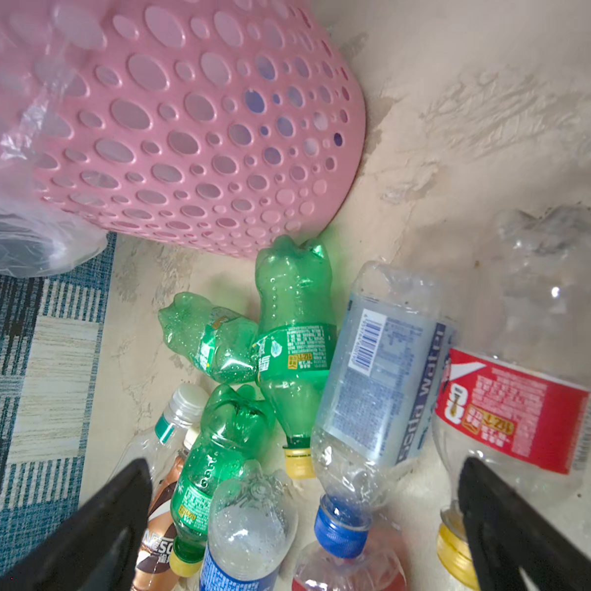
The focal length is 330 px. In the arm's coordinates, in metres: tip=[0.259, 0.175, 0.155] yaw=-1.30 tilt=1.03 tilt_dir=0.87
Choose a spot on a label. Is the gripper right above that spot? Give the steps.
Label: pixel (528, 413)
Where the gripper would land: (432, 451)
Error right in the image ≈ 0.044 m
Error up in the image ≈ 0.016 m
Image right, in the arm's axes = (cos(yaw), sin(yaw)) = (cos(-1.30), sin(-1.30)) = (0.267, -0.964)
Image up, in the arm's axes = (-sin(yaw), cos(yaw)) = (0.964, 0.267)
Move = error right × image right + error up × image up = 0.044 × (0.267, -0.964) + 0.016 × (0.964, 0.267) = (0.027, -0.038) m
Goal = tip + move = (0.259, 0.175) + (0.027, -0.038) = (0.286, 0.137) m
Distance to move = √(0.027² + (-0.038)²) = 0.047 m
Lined up (within 0.02 m)? 0.047 ≥ 0.02, so no
